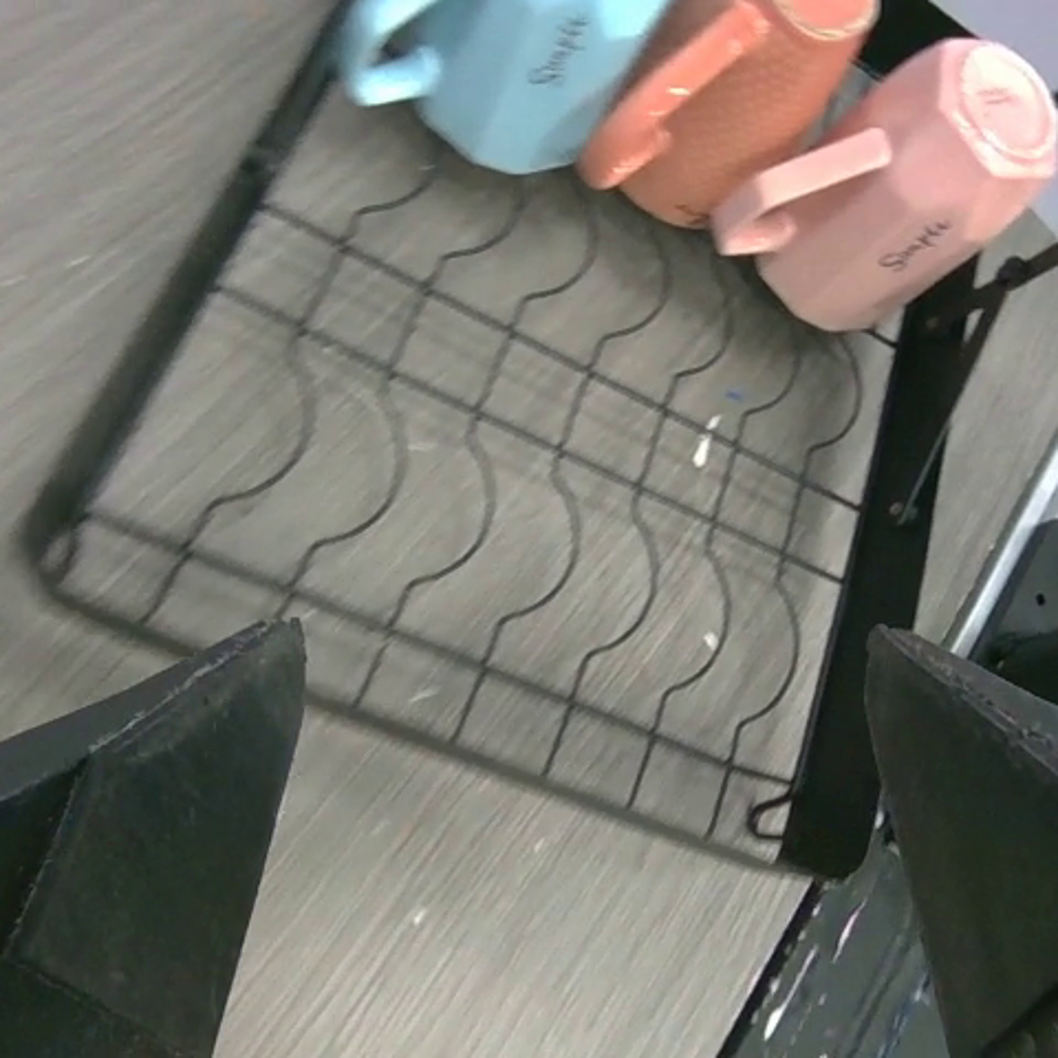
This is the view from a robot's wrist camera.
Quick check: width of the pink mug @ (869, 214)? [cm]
About 7.3 cm
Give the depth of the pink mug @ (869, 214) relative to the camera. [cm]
About 37.2 cm
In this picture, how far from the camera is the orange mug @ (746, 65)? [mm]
About 339 mm
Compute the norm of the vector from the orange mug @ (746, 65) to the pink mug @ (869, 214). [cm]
About 7.6 cm
